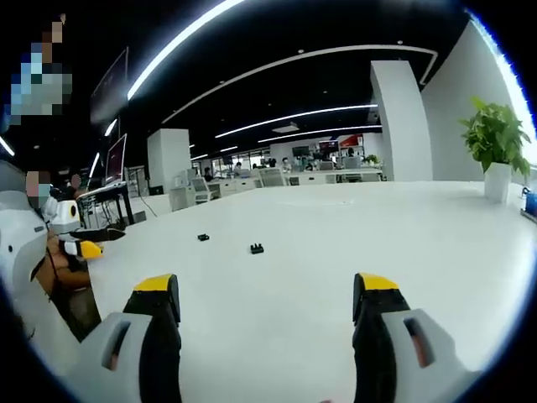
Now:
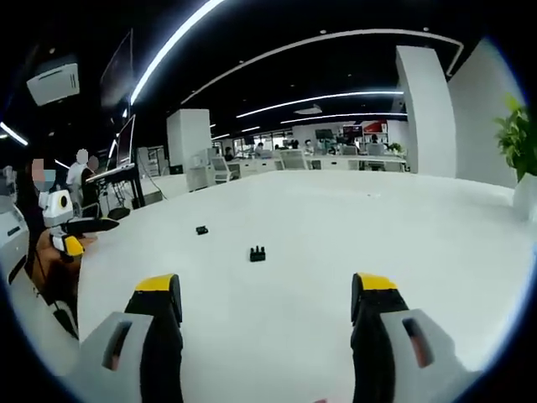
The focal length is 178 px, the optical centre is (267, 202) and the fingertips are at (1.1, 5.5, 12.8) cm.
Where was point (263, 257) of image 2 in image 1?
[262, 250]
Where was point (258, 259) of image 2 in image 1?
[257, 252]
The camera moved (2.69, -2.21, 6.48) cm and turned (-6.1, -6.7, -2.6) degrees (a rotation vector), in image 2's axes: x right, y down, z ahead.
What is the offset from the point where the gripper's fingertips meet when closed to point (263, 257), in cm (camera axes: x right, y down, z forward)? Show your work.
In image 1: (262, 250)
Lens distortion: small
Without the rotation = (262, 250) rotated by (6.1, 6.7, 2.6) degrees = (281, 230)
Parallax in y = 230 − 257 = -27 px
Pixels from centre = 230 − 202 = 28 px
Depth = (focal length × move down − pixels from centre × move ahead) / parallax = (178 × (-2.21) − 28 × 6.48) / (-27) = (-393.38 − 181.44) / (-27) = -574.82 / (-27) = 21.3 cm
Right of the camera ≈ -0.5 cm
Down from the camera ≈ 6.8 cm
From the fingertips = (right, down, depth) − fingertips = (-0.5, 6.8, 21.3) − (1.1, 5.5, 12.8) = (-1.6, 1.3, 8.5) cm
Between the fingers? no
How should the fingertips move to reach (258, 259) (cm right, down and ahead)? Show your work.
In image 1: (257, 252)
Lens distortion: small
Without the rotation = (257, 252) rotated by (6.1, 6.7, 2.6) degrees = (276, 232)
Parallax in y = 232 − 259 = -27 px
Pixels from centre = 232 − 202 = 30 px
Depth = (focal length × move down − pixels from centre × move ahead) / parallax = (178 × (-2.21) − 30 × 6.48) / (-27) = (-393.38 − 194.4) / (-27) = -587.78 / (-27) = 21.8 cm
Right of the camera ≈ -1.2 cm
Down from the camera ≈ 7.3 cm
From the fingertips = (right, down, depth) − fingertips = (-1.2, 7.3, 21.8) − (1.1, 5.5, 12.8) = (-2.3, 1.8, 9.0) cm
Between the fingers? no
